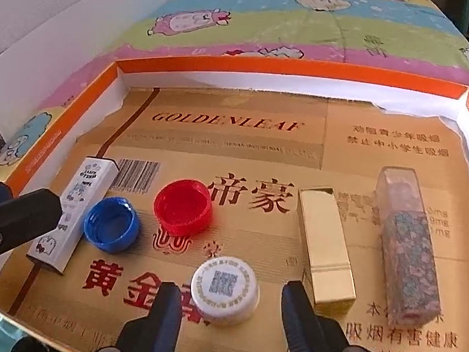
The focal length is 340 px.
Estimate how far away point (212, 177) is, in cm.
19.4
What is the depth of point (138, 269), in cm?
16.4
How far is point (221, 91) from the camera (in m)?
0.26
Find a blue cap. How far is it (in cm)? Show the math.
Location: (112, 224)
Endpoints: (93, 245), (133, 206)
Size in pixels = sqrt((133 - 93)^2 + (245 - 206)^2) = 56 px
True size: about 3.0 cm
Depth = focal length * true size / size in pixels = 340 * 3.0 / 56 = 18.2 cm
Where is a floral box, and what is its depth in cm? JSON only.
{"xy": [407, 246], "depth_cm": 13.3}
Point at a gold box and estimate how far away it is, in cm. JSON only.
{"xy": [326, 254], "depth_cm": 13.8}
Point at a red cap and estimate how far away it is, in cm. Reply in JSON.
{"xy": [183, 206], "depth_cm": 17.8}
